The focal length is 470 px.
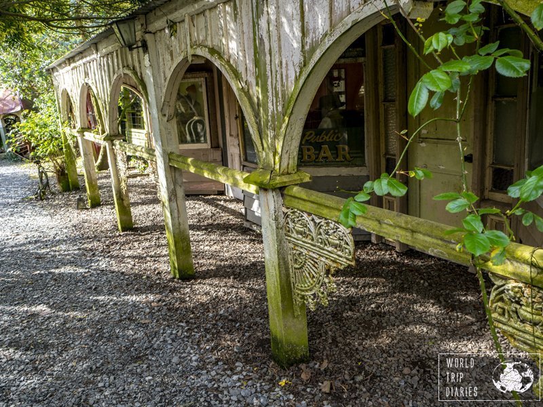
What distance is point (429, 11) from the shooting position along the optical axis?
210 cm

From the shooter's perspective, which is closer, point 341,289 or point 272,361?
point 272,361

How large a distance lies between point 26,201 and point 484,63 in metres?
12.1

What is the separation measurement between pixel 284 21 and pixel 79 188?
10640 millimetres

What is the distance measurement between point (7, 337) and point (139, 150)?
2884 millimetres

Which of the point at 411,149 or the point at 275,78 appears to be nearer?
the point at 275,78

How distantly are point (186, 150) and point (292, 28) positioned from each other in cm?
738

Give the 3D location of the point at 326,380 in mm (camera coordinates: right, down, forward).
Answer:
(416, 1334, 3518)

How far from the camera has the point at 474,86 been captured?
4680 millimetres

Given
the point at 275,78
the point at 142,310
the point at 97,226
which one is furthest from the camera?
the point at 97,226

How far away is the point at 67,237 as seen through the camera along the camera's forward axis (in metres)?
8.20

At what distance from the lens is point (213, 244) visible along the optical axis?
7102 mm

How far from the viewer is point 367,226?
2752mm

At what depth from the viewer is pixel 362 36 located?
229 inches

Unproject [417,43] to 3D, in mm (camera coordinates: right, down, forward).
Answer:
(1637, -1796, 5238)

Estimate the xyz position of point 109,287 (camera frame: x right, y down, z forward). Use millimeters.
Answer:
(-1999, 1035, 5781)

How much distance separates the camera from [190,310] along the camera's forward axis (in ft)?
16.2

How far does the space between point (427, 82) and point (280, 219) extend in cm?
218

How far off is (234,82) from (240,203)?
5992 millimetres

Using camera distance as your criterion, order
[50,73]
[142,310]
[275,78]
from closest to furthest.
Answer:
[275,78] < [142,310] < [50,73]

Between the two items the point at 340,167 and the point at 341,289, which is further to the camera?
the point at 340,167

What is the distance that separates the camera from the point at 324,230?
3102mm

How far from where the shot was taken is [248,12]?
3.43 metres
